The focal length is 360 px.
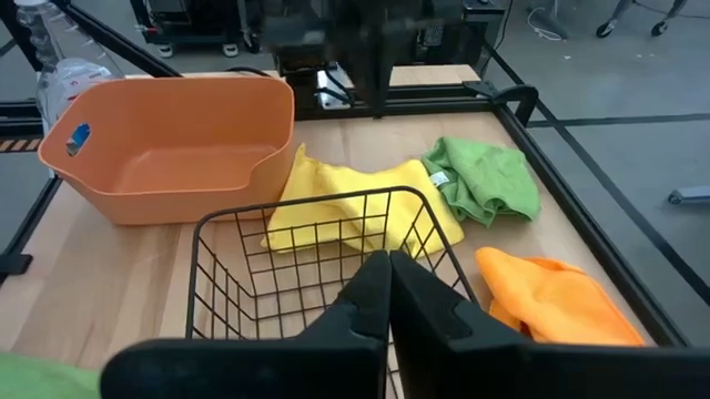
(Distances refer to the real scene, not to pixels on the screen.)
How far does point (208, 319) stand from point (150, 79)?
33.3 centimetres

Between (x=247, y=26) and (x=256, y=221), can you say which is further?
(x=247, y=26)

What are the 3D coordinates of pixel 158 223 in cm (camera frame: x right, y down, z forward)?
(-25.7, 3.0, 46.3)

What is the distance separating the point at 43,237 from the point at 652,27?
14.025 ft

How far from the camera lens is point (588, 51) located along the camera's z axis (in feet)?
9.054

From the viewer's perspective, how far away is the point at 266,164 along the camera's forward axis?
399 millimetres

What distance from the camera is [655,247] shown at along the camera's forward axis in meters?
1.526

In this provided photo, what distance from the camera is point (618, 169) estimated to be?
185.1cm

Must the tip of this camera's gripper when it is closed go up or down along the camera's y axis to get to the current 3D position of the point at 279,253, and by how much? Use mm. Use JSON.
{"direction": "down", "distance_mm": 47}

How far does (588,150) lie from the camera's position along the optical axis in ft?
6.383

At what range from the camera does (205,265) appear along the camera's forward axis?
432 mm

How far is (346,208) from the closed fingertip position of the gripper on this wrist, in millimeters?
323

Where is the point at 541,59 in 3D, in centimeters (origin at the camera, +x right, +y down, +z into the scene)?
(137.2, -104.6, 264.7)

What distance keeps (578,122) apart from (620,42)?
4.565ft

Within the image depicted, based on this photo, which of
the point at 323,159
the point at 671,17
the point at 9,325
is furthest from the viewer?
the point at 671,17

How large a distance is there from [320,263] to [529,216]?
28.1 centimetres

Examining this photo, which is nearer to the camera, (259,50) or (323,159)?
(323,159)

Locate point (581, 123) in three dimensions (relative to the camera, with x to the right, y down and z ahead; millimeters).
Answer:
(1331, -454, 2113)

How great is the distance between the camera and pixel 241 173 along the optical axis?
532 mm

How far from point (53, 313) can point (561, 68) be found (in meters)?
3.026

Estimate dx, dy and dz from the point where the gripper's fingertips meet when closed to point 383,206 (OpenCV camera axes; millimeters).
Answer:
(22, -11, 329)

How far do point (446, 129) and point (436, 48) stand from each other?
5.471ft

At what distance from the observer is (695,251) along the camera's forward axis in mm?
1521

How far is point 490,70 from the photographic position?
2513 millimetres

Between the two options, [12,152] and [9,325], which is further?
[12,152]

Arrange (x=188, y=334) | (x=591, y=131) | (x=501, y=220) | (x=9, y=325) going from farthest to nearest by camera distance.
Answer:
(x=591, y=131)
(x=501, y=220)
(x=9, y=325)
(x=188, y=334)

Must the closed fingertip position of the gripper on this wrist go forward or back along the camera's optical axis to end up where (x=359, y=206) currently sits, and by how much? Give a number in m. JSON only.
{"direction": "forward", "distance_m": 0.321}
